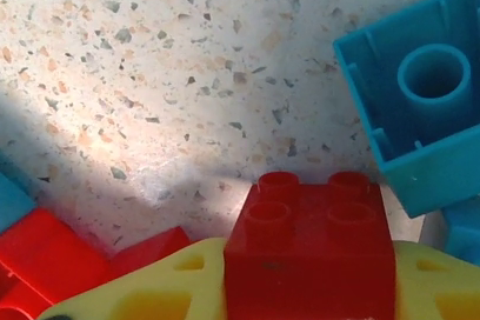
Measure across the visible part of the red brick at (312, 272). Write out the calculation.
Real span: about 2.9 cm
Edge pixels: (225, 272), (394, 272)
Span in the image = 394 - 225 = 169 px
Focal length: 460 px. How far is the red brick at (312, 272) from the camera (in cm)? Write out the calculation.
Depth = focal length * real span / span in the image = 460 * 2.9 / 169 = 7.9 cm
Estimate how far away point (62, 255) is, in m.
0.104
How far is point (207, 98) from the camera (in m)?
0.110
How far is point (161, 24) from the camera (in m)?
0.107
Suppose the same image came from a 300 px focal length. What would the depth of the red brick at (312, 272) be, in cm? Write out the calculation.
Depth = focal length * real span / span in the image = 300 * 2.9 / 169 = 5.1 cm
